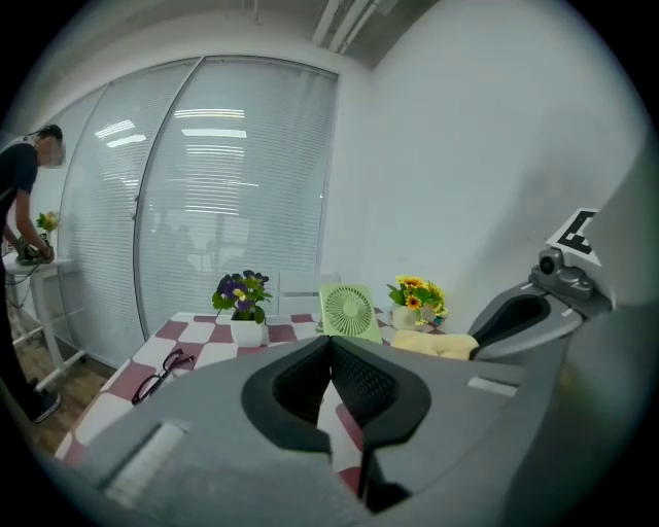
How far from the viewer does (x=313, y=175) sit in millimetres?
816

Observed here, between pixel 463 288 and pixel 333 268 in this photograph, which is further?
pixel 333 268

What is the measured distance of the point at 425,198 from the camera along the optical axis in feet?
1.75

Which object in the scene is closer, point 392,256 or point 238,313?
point 238,313

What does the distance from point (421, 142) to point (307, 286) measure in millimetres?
883

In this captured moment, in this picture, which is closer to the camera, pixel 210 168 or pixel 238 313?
pixel 238 313

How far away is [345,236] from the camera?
894 mm

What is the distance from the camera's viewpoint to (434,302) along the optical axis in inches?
15.40

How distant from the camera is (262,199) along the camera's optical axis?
739 millimetres

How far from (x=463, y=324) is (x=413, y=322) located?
178 mm

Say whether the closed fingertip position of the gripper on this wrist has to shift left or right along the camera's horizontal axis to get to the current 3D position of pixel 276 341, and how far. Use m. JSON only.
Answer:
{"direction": "left", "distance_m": 0.126}

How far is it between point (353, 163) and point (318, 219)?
1.416 feet

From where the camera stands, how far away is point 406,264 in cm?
62.4

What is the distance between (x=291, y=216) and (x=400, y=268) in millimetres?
599

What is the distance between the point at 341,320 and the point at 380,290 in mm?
511

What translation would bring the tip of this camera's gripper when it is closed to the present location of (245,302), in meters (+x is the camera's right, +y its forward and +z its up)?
(-0.157, 0.144, -0.019)

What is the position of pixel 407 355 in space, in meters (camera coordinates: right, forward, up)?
(0.037, 0.062, -0.044)

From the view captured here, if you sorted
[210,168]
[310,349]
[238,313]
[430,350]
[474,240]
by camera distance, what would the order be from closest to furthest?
[310,349]
[430,350]
[238,313]
[474,240]
[210,168]

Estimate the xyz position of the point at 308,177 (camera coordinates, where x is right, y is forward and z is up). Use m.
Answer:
(-0.117, 0.807, 0.475)

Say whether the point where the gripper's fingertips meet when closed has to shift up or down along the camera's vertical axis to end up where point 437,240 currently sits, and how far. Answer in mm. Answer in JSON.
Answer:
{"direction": "up", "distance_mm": 131}

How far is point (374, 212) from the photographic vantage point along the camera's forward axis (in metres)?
0.85

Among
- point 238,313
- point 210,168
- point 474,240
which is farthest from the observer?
point 210,168

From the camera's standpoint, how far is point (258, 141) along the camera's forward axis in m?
0.69

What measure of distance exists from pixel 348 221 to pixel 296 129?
65.0cm

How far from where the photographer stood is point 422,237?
1.807 ft

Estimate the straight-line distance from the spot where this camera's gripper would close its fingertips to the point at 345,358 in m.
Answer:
0.03

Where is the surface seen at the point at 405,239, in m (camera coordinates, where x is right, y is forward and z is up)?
(0.332, 0.636, 0.099)
